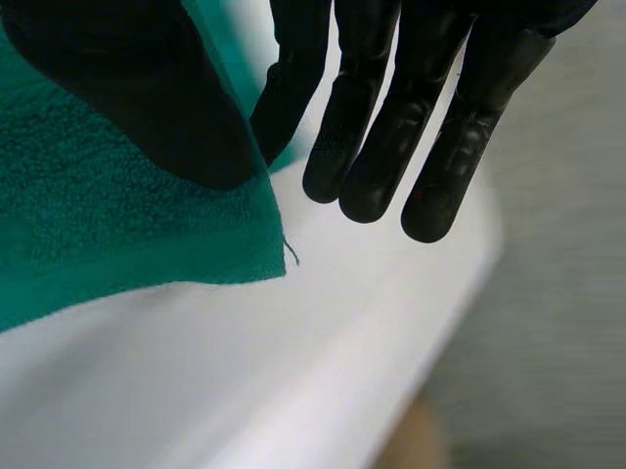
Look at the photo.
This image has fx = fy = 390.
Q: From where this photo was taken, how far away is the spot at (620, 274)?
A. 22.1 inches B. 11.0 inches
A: A
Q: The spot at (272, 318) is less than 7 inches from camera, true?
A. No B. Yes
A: A
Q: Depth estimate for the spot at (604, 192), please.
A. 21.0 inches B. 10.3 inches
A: A
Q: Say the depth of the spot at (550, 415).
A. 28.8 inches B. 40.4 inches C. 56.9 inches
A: A
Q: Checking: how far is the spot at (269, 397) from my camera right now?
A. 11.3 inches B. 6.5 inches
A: A
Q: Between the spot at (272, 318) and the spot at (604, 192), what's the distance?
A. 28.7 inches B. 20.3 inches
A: B
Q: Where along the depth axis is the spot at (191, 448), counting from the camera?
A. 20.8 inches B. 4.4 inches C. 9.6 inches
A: C
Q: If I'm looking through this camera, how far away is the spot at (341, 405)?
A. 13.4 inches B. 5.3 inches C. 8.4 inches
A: A
